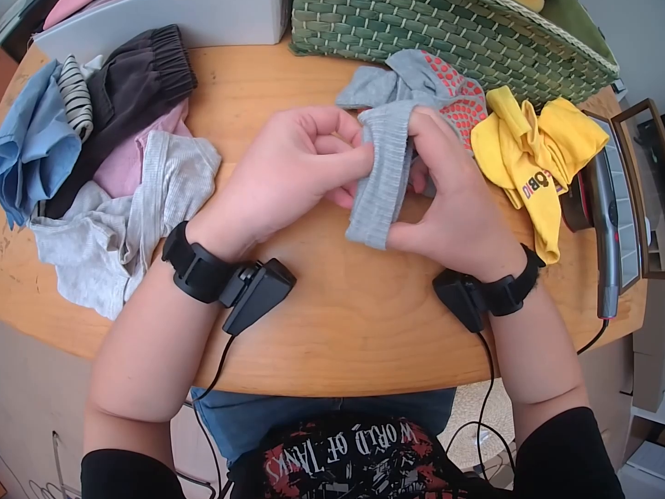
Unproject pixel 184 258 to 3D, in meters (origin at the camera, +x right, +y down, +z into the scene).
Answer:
(-0.101, 0.006, 0.174)

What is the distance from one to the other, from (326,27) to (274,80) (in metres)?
0.084

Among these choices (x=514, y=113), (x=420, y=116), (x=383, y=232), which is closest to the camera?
(x=420, y=116)

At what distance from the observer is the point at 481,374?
0.284 m

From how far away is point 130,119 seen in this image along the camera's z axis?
0.191 metres

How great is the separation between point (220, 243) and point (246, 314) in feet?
0.207

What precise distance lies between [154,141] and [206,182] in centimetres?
6.5

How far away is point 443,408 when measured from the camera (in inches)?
16.99

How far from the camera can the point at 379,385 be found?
0.269 meters

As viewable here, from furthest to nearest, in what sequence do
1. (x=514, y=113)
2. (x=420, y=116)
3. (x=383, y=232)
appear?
(x=514, y=113) > (x=383, y=232) > (x=420, y=116)

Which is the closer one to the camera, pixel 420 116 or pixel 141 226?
pixel 420 116

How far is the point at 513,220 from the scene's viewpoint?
0.290 m

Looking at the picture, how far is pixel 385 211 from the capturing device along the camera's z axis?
0.199 m

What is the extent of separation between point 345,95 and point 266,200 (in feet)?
0.500

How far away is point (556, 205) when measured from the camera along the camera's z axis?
9.71 inches

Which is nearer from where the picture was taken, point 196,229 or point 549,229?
point 196,229

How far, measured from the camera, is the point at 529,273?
0.200 m

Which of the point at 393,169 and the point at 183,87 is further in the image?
the point at 183,87

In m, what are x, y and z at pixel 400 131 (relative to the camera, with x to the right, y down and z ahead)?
(0.045, -0.079, 0.175)

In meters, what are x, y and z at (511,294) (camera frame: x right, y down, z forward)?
(0.147, 0.037, 0.198)

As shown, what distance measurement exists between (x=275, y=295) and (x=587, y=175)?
0.404m

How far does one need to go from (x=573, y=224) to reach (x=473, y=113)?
0.763 feet

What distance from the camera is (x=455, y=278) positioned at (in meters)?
0.236
